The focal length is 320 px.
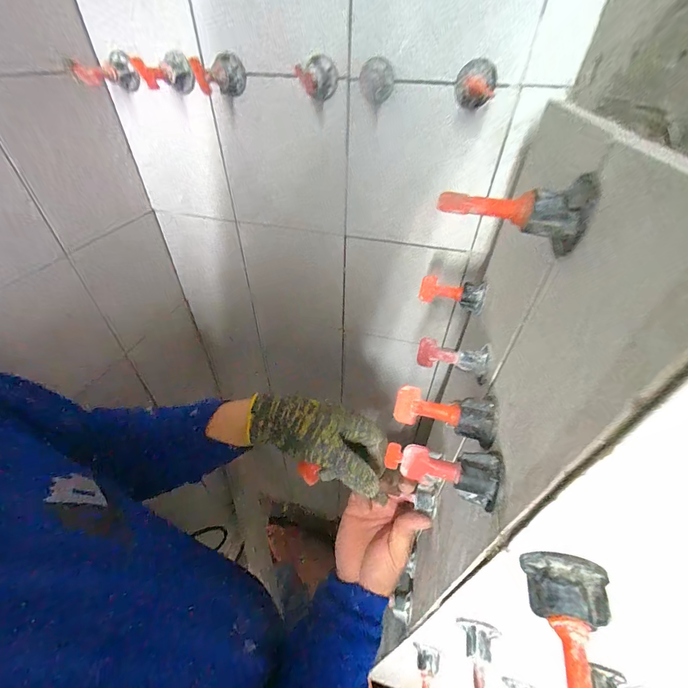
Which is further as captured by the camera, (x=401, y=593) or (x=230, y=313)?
(x=230, y=313)

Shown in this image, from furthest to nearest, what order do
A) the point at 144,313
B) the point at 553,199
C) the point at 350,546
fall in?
1. the point at 144,313
2. the point at 350,546
3. the point at 553,199

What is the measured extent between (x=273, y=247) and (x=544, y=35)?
1.082 ft

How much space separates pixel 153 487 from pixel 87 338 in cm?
19.3

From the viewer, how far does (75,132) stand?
0.322 metres

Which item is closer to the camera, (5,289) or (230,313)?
(5,289)

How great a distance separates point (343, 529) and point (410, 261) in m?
0.332

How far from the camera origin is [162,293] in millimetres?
462

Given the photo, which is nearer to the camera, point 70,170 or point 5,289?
point 5,289

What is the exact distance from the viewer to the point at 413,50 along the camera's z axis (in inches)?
10.85

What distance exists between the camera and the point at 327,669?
327 mm

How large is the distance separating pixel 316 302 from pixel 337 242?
0.343ft

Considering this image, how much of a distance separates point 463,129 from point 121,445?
1.500 ft

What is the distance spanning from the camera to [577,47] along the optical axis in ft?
0.815

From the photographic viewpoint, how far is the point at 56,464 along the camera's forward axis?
0.298m

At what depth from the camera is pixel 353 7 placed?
0.876 ft

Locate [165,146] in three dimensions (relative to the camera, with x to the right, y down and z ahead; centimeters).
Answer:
(-22.7, -25.1, 40.9)

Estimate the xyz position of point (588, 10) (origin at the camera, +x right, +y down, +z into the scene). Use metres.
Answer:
(0.179, -0.245, 0.236)

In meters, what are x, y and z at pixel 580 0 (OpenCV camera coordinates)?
(0.173, -0.250, 0.234)

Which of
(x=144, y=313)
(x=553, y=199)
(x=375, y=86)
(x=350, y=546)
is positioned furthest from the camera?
(x=144, y=313)

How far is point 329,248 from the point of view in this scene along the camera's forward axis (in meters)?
0.415

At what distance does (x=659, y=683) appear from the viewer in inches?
19.64

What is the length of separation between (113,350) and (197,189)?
0.245m
